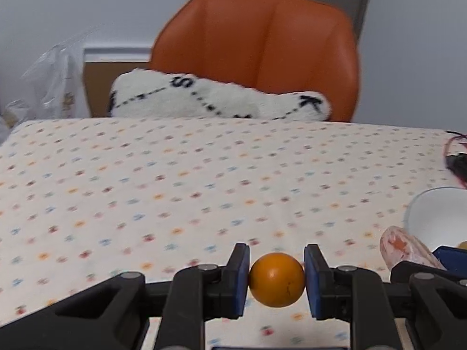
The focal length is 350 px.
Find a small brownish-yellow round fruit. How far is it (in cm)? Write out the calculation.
Position in the image: (276, 276)
Opposite edges: (277, 252), (277, 307)
Size in pixels = 307 - 252 = 55 px
Actual size ≈ 2.2 cm
Distance = focal length * actual size / size in pixels = 350 * 2.2 / 55 = 14.0 cm
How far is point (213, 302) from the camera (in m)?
0.099
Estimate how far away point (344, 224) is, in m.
0.339
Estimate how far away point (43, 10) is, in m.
1.236
